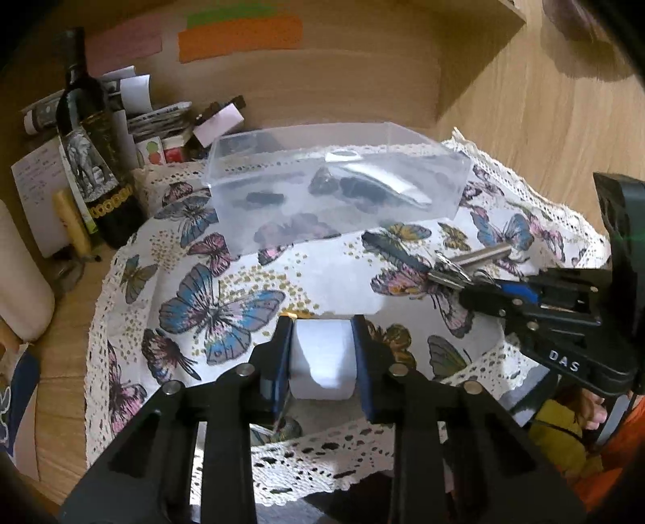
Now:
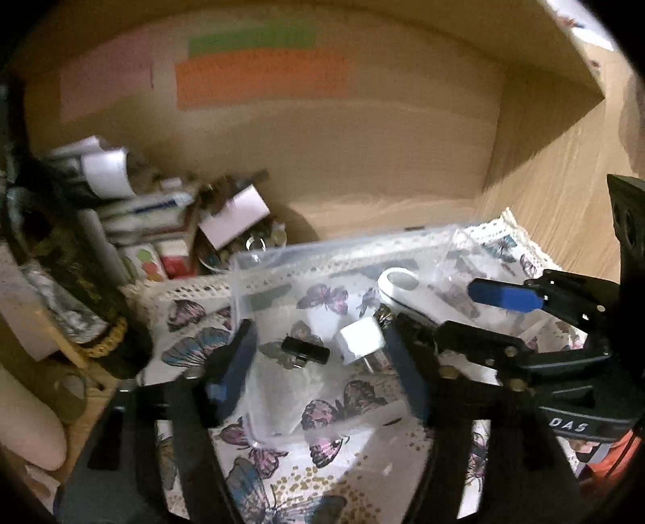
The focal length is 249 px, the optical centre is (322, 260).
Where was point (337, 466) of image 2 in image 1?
[279, 263]
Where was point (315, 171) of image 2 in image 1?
[281, 101]
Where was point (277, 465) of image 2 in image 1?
[227, 267]
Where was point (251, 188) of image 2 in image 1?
[231, 104]
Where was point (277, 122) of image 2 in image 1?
[251, 67]
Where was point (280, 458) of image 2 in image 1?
[232, 262]
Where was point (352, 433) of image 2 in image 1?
[296, 242]
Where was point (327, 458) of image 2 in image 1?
[271, 258]
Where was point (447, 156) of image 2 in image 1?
[394, 88]
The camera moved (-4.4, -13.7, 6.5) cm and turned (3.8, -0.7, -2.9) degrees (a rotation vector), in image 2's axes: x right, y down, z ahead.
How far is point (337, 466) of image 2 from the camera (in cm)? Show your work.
Same point in image 1: (279, 263)
Lens distortion: too large to triangulate
Depth by eye ≈ 13.5 cm
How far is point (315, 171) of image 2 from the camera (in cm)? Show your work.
Same point in image 1: (281, 101)
Lens distortion: too large to triangulate
Depth by eye ≈ 31.5 cm
